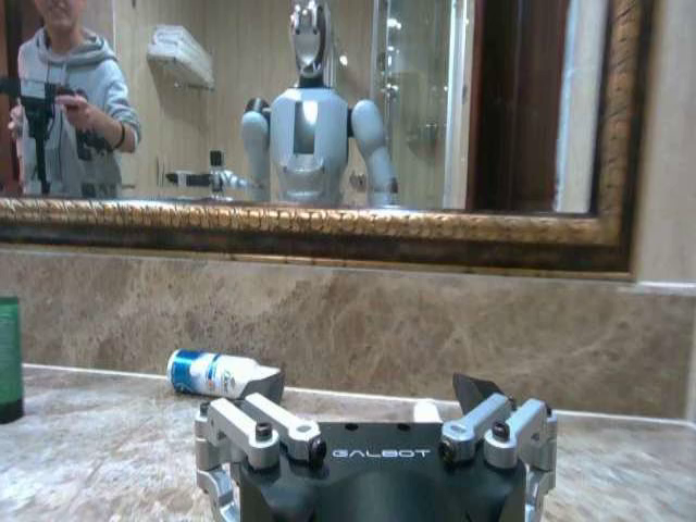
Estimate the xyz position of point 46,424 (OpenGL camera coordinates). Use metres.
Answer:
(-0.320, -0.124, -0.372)

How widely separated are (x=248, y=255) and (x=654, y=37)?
509 mm

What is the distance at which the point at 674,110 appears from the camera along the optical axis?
404mm

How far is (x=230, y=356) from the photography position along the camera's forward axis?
466 mm

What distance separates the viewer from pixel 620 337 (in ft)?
1.358

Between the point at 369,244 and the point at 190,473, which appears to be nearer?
the point at 190,473

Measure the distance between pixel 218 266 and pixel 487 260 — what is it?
0.337 meters

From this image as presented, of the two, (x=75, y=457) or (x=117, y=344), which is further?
(x=117, y=344)

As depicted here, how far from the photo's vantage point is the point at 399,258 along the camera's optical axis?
434mm

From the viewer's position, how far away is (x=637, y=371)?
16.34 inches

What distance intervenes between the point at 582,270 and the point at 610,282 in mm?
34

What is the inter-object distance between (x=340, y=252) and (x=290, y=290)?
7.4 cm

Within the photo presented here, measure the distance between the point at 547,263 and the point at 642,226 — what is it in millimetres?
114

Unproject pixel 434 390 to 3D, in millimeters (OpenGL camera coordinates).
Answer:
(104, -115, -439)

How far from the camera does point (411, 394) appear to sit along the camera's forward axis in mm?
442

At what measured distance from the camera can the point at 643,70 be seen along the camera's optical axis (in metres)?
0.390

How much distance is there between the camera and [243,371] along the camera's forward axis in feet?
1.375

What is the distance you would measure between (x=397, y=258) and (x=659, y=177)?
1.019 ft

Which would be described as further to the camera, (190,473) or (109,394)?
(109,394)

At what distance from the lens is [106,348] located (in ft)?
1.594

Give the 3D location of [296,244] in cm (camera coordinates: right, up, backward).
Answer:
(-6.7, 2.2, -44.4)
